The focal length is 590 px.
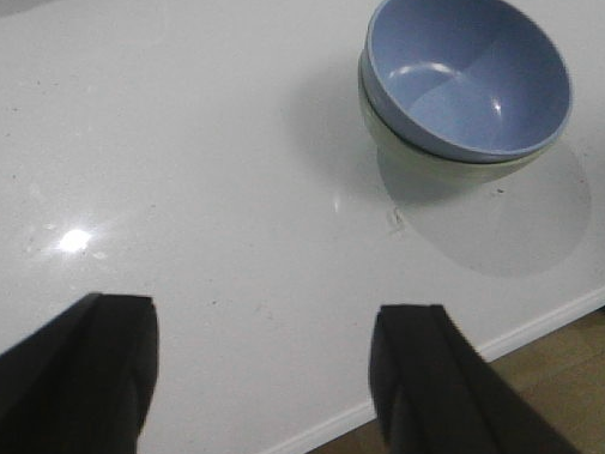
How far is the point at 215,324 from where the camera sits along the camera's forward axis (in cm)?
34.7

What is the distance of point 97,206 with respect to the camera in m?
0.380

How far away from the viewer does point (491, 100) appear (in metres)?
0.417

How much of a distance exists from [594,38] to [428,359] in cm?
47.1

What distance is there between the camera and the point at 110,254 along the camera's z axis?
14.35 inches

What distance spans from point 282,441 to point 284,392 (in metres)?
0.025

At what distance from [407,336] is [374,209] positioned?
29.2cm

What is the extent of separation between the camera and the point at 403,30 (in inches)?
15.94

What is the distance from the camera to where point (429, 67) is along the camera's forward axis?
0.425 metres

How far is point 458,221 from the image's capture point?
1.284ft

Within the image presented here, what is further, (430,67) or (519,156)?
(430,67)

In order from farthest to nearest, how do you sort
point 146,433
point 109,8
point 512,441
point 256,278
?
point 109,8 → point 256,278 → point 146,433 → point 512,441

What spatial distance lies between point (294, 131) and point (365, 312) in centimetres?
14.2

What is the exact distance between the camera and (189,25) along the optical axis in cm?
46.4

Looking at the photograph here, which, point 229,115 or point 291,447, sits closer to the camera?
point 291,447

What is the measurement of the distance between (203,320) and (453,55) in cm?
25.5

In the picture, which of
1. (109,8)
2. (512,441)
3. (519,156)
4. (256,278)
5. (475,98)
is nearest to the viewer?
(512,441)

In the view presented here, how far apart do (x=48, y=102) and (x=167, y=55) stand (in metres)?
0.095

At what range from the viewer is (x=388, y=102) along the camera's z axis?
33.6 cm

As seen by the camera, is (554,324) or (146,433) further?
(554,324)

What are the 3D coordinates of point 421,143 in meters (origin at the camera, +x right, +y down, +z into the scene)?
(0.068, -0.048, 0.341)

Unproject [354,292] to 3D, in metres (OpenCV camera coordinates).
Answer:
(0.031, 0.040, 0.362)

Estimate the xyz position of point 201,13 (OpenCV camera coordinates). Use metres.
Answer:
(-0.082, -0.174, 0.471)
